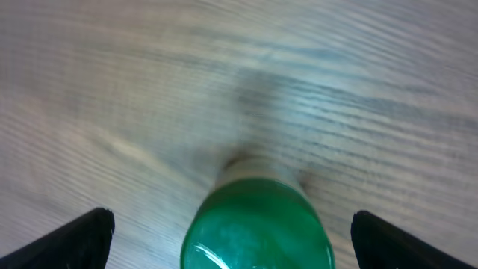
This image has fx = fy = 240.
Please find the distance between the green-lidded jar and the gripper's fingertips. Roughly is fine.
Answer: 1 cm.
